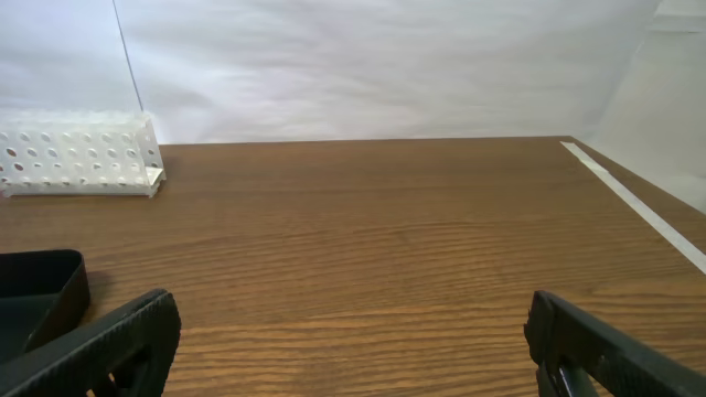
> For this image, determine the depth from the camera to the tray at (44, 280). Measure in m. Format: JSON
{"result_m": 0.305}
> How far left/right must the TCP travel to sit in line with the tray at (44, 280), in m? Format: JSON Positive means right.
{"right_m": -0.273}
